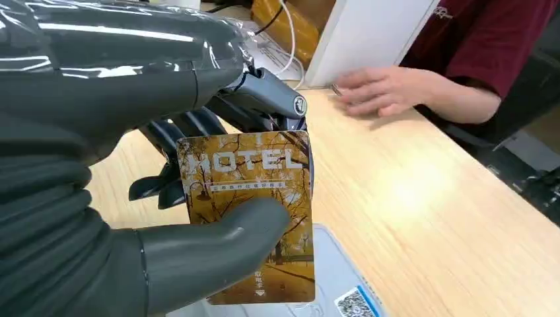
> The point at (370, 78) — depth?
Roughly 441 mm.
